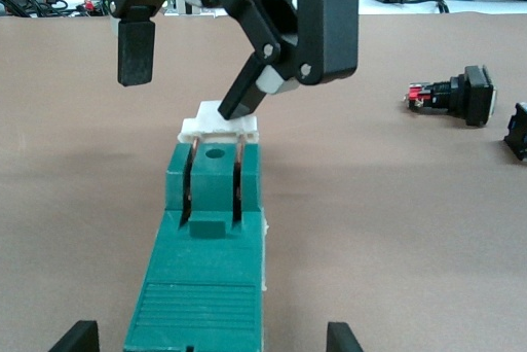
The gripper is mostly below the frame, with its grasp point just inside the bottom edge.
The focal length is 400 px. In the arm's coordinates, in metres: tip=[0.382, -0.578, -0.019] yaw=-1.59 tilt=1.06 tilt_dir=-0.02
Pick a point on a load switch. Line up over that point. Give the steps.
Load switch: pixel (200, 284)
Spot straight below the gripper: (211, 346)
Error right in the picture ≈ -0.002 m
Error up in the picture ≈ -0.002 m
Picture right, in the arm's axes = (cos(yaw), sin(yaw)) = (cos(-1.59), sin(-1.59)) = (-0.019, -1.000)
Picture up, in the arm's axes = (-sin(yaw), cos(yaw)) = (1.000, -0.019)
Move = error right × picture right + error up × picture up = -0.002 × (-0.019, -1.000) + (-0.002) × (1.000, -0.019) = (-0.002, 0.002) m
Goal = tip + move = (0.382, -0.578) + (-0.002, 0.002) = (0.380, -0.576) m
Distance to move = √((-0.002)² + 0.002²) = 0.003 m
Lined up before moving (within 0.02 m)? 0.003 < 0.02, so yes
